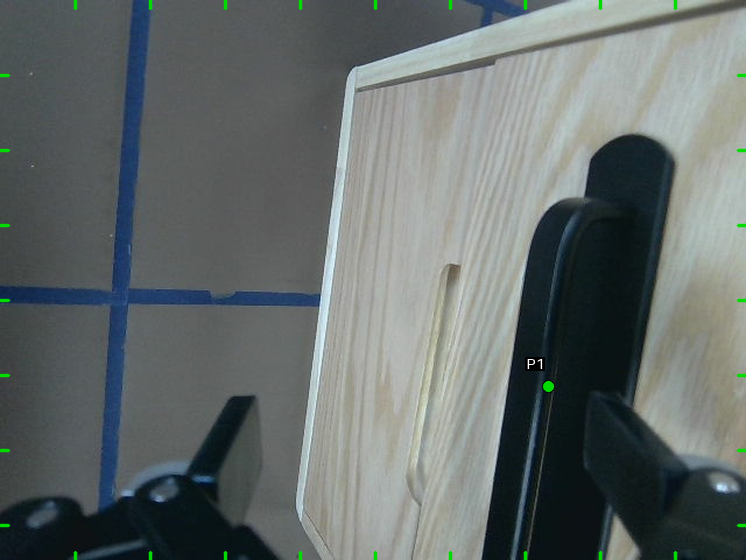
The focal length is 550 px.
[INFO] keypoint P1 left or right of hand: right
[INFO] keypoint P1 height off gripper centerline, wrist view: up by 0.9 cm
